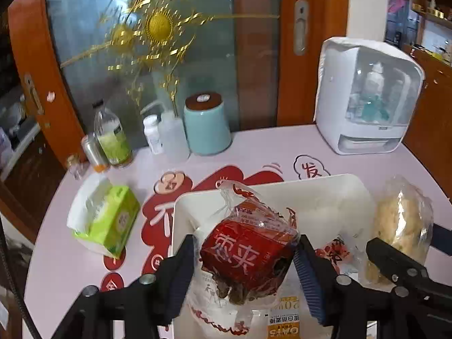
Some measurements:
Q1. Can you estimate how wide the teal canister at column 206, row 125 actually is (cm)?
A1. 9.7 centimetres

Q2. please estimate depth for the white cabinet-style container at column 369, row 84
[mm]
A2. 380 millimetres

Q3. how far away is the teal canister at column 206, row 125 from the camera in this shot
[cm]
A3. 45.2 centimetres

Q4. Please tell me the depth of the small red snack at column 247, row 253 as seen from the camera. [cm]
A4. 9.4 centimetres

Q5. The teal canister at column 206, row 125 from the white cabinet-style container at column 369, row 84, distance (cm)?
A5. 40.1 centimetres

